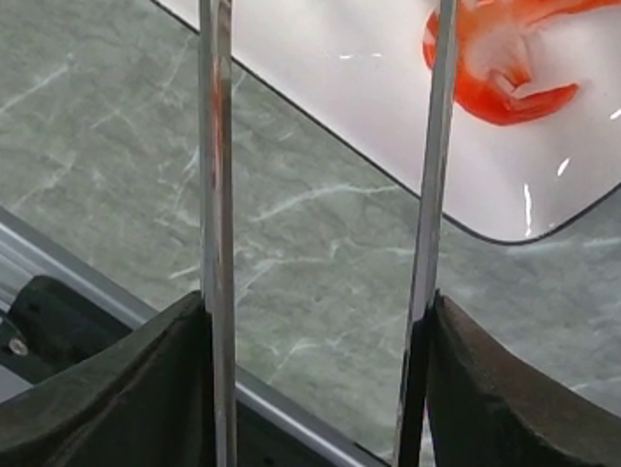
What depth does the camera see the point at (337, 248) at? Round it. Somewhere near 29 centimetres.
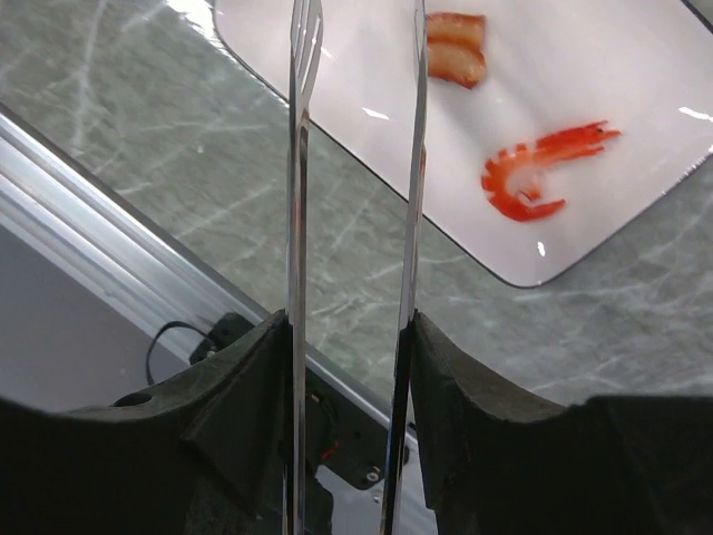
What depth does the camera see the point at (525, 205) at? Round it. Somewhere near 26 centimetres.
